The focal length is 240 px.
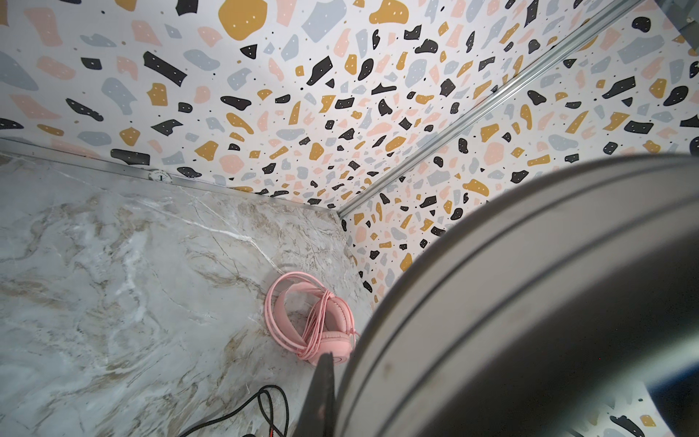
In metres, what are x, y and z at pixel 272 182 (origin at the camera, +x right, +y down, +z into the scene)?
(-0.204, -0.124, 0.685)

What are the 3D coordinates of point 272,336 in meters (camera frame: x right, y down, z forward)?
(-0.154, 0.210, 0.519)

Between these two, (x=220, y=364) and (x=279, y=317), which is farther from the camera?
(x=279, y=317)

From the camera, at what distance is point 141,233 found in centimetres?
42.0

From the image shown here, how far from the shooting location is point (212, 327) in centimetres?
43.8

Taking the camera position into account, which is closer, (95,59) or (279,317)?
(95,59)

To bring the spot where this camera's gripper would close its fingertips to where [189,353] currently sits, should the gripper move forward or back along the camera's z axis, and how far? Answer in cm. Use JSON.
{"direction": "forward", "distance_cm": 30.2}

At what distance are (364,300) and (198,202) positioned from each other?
1.837 feet

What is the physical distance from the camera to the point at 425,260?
0.212 feet

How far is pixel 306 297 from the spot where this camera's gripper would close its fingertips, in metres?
0.567

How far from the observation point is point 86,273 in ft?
1.137

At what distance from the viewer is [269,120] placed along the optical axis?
1.667ft

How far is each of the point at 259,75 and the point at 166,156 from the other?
246 millimetres

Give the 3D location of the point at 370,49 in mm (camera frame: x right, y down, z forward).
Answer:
(48, -313, 454)

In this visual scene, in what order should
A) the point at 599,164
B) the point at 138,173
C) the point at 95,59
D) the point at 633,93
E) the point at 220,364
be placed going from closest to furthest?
the point at 599,164, the point at 95,59, the point at 220,364, the point at 138,173, the point at 633,93

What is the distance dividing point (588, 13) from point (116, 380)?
1.122m

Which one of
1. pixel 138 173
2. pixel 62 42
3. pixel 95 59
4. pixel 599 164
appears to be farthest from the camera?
pixel 138 173

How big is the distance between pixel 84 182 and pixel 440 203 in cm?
84.1

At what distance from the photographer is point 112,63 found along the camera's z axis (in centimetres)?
33.2

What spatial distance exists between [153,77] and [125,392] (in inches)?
16.36

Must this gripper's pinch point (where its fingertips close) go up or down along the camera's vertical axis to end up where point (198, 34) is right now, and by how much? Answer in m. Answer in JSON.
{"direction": "up", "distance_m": 0.304}

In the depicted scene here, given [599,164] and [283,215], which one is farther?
[283,215]

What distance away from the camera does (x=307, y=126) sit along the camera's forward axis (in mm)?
560

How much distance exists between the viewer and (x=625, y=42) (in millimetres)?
577

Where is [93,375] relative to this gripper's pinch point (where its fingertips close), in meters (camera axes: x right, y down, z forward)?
(-0.319, 0.121, 0.215)

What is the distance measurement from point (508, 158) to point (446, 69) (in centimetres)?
31.7

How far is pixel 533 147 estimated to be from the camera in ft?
2.207
